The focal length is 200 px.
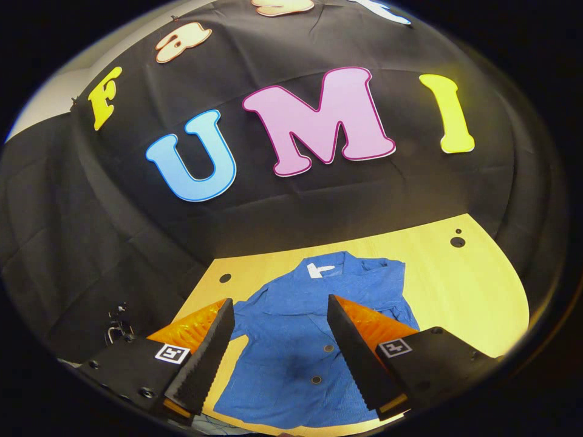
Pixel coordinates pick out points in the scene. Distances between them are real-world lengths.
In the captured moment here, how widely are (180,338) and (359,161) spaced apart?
596mm

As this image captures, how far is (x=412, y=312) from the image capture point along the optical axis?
13.56 inches

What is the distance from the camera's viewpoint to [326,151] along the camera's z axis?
1.744 feet

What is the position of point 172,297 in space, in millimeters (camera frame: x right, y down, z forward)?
(-546, 414, 711)

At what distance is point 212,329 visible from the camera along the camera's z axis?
0.091 m

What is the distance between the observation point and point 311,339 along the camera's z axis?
372 millimetres

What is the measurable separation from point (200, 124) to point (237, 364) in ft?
2.650

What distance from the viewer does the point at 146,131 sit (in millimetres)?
529

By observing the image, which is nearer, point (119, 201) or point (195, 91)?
point (195, 91)

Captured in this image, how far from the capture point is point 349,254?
62.9 centimetres

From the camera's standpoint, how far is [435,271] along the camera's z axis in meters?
0.425

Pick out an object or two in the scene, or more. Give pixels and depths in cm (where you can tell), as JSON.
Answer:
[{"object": "counter", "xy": [463, 286]}, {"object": "white tag", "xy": [319, 269], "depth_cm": 61.4}, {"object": "garment", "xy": [304, 346], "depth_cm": 35.9}]

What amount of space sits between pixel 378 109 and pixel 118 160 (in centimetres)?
107.4

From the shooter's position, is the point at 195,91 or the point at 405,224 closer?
the point at 195,91

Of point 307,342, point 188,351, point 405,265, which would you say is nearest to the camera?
point 188,351

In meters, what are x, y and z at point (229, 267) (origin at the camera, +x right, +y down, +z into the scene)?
(-0.266, 0.242, 0.793)

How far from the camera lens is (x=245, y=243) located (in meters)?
0.799

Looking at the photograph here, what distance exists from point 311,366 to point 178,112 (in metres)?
0.898
